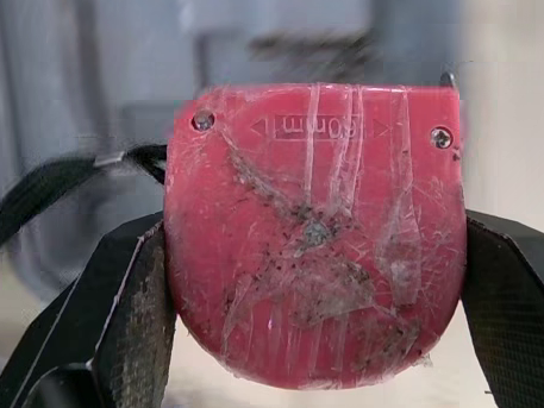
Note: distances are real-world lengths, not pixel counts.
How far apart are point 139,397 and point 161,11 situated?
4.10 inches

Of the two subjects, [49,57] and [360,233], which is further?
[49,57]

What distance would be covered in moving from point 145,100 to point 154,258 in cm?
6.5

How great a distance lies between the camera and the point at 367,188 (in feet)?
0.276

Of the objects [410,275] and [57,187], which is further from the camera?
[57,187]

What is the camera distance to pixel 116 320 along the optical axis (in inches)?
2.47

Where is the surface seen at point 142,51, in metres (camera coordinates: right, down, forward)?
(-0.036, -0.043, 0.130)

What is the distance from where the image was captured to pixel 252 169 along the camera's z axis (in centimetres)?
8.5

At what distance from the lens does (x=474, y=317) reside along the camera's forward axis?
3.45 inches

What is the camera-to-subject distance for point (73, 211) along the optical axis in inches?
5.13

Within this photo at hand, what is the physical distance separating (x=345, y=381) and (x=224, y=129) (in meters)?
0.051

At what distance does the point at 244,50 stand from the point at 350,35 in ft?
0.107

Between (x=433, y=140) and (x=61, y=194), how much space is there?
3.78 inches

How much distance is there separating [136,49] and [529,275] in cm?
11.1

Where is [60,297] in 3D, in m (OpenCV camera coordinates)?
(-0.030, 0.013, 0.066)

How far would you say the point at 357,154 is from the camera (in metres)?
0.085

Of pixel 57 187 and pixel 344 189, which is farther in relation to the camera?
pixel 57 187

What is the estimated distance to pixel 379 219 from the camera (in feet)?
0.273

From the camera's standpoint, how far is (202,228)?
3.34 inches

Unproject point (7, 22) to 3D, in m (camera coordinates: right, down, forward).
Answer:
(-0.069, -0.047, 0.119)

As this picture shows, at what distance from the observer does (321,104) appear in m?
0.087
